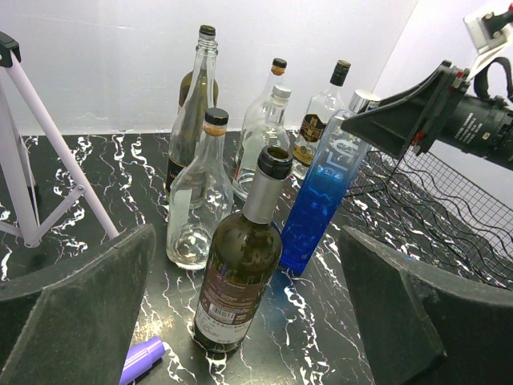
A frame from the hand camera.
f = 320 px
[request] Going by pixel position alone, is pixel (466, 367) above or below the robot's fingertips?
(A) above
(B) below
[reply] B
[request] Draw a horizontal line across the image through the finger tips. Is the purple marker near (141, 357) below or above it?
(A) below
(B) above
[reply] A
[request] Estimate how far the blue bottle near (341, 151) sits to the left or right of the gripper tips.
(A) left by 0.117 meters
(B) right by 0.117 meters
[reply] B
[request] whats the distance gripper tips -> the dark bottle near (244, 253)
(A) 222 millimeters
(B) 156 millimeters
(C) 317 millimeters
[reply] B
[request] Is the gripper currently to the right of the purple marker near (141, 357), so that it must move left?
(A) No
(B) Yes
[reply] B
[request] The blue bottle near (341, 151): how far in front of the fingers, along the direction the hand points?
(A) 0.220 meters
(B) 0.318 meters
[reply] A
